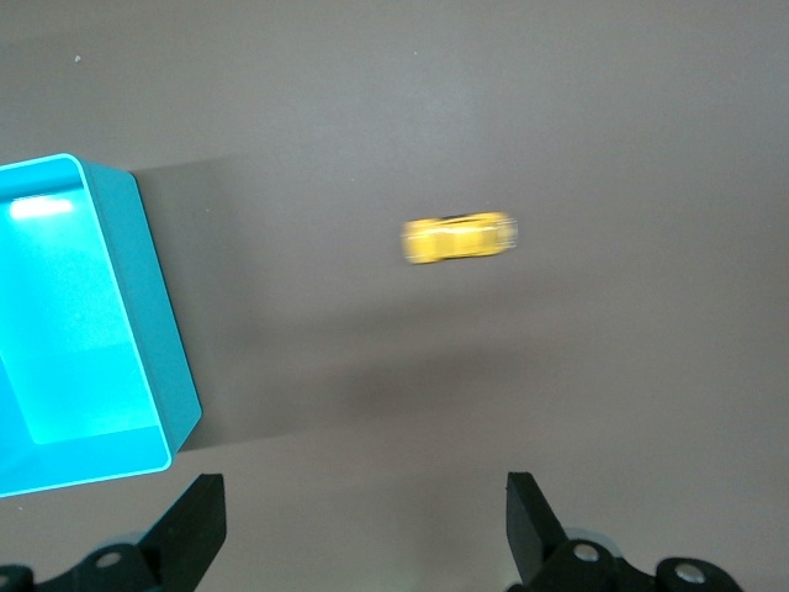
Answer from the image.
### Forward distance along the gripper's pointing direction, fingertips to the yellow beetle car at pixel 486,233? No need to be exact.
approximately 37 centimeters

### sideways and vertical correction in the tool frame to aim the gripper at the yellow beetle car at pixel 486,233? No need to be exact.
right 11 centimeters / up 10 centimeters

